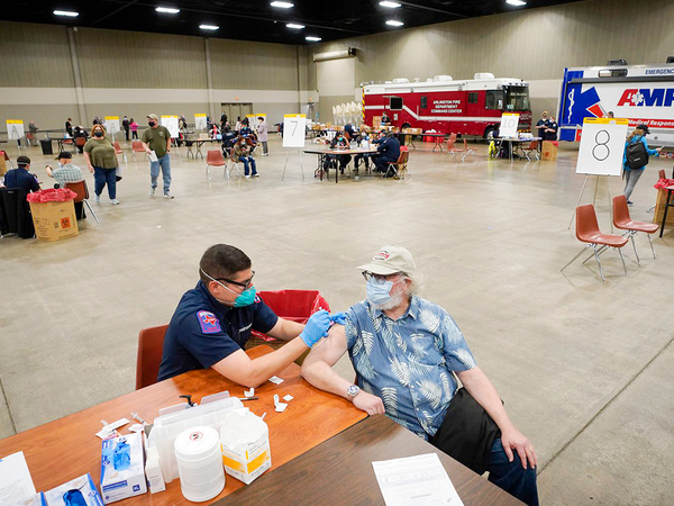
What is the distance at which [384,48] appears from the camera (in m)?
30.4

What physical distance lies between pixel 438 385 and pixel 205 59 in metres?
33.3

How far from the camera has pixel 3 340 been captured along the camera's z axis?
4.29m

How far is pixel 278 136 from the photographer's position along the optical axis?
31.8 meters

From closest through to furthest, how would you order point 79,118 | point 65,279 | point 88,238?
point 65,279
point 88,238
point 79,118

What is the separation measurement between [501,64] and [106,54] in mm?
22695

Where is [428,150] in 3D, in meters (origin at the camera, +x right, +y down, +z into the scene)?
(4.31, -4.83, 21.72)

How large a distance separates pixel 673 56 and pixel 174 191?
63.6ft

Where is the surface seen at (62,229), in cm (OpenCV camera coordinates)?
(-448, -38, 759)

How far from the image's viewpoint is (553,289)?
5234mm

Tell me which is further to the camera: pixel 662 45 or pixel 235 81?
pixel 235 81

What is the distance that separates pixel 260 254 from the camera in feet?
21.4

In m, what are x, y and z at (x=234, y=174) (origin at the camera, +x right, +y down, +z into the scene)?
(-3.22, -2.45, 14.56)

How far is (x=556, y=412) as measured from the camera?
313 cm

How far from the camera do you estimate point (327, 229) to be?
7834mm

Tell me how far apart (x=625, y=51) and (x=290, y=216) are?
64.5ft

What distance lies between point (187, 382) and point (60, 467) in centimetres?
58

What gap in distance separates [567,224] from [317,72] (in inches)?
1221

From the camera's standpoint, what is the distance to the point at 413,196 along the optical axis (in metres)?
10.6

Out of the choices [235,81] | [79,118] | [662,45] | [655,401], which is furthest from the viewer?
[235,81]

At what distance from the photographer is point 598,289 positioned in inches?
206

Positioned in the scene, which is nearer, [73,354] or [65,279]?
[73,354]

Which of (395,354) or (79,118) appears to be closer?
(395,354)
